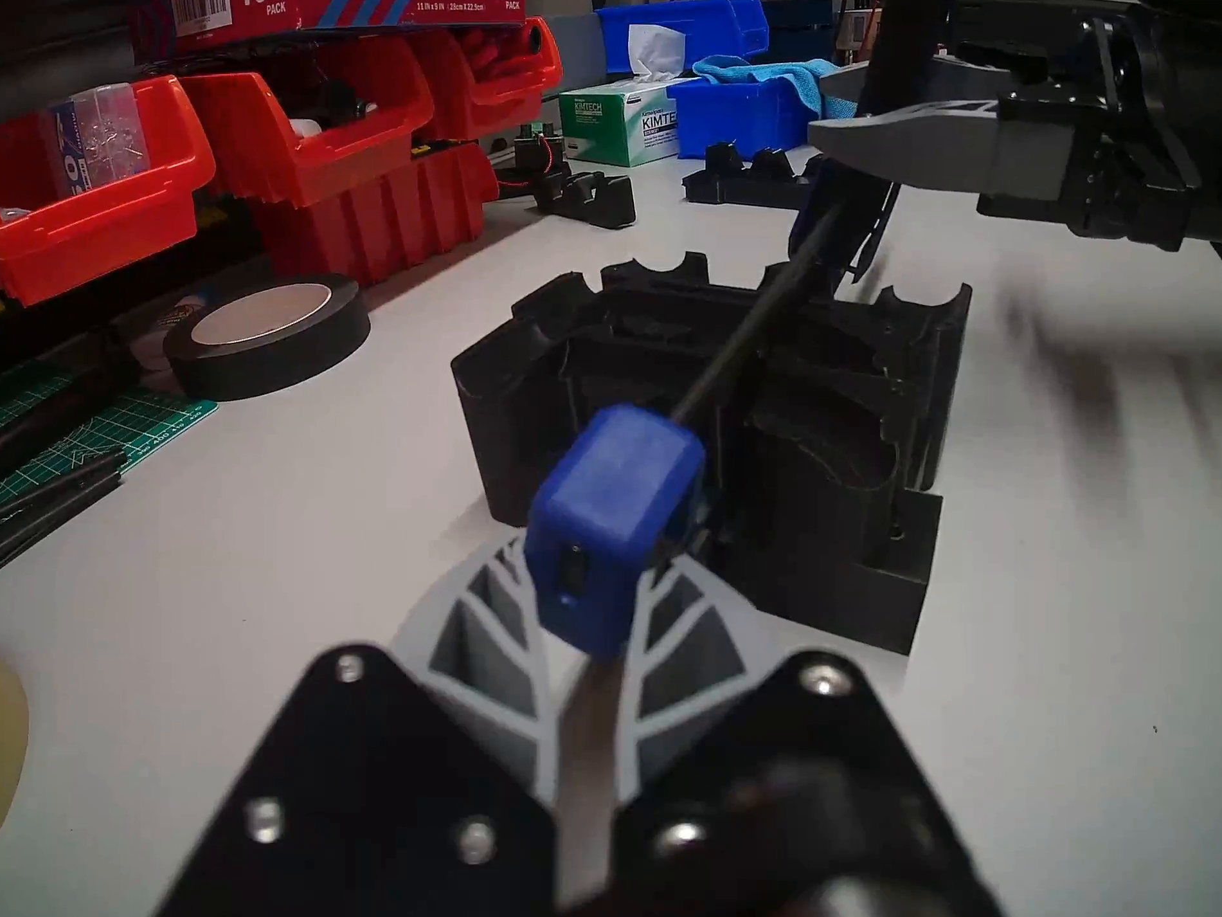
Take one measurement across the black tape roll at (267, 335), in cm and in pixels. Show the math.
Physical size ≈ 10.3 cm
Opposite edges: (174, 373), (363, 306)
Apparent size = √((363 − 174)² + (373 − 306)²) = 201 px
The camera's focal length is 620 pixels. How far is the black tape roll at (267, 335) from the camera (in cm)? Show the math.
Distance = focal length × physical size / apparent size = 620 × 10.3 / 201 = 31.8 cm
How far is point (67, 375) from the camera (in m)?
0.361
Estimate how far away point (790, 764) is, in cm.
6.1
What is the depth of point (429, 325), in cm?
35.5
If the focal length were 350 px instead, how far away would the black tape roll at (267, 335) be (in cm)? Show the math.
Distance = focal length × physical size / apparent size = 350 × 10.3 / 201 = 17.9 cm
